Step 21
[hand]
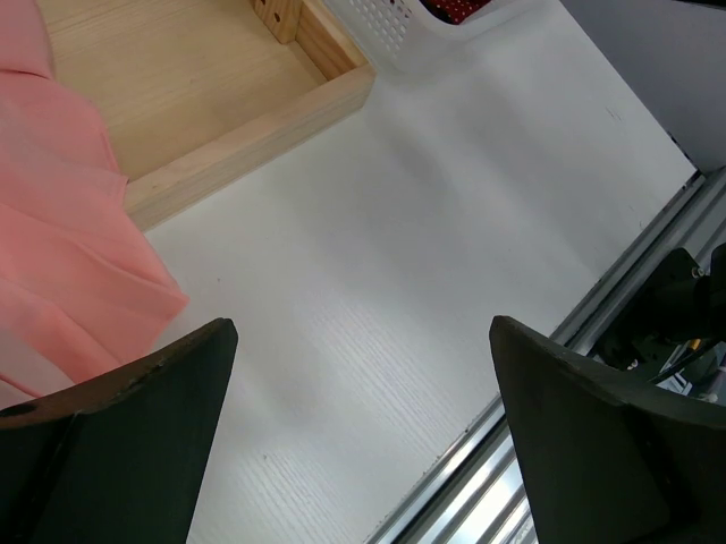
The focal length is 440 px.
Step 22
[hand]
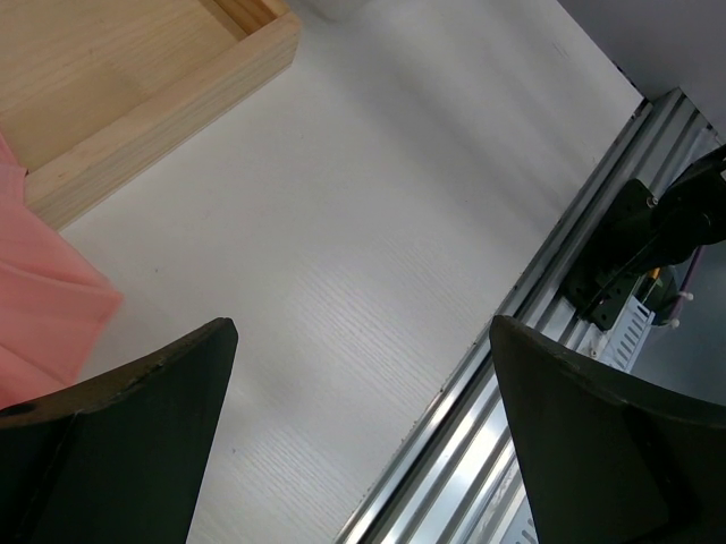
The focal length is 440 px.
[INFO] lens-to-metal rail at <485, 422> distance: 394mm
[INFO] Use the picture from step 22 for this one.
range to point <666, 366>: 488mm
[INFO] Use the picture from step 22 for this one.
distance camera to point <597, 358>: 454mm
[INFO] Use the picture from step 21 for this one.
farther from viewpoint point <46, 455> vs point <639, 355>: point <639, 355>
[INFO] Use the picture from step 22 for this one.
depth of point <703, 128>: 625mm
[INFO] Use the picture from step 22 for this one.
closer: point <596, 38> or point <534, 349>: point <534, 349>
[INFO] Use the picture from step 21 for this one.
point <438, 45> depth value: 416mm
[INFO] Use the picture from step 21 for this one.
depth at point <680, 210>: 583mm
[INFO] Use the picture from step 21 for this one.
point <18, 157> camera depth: 259mm
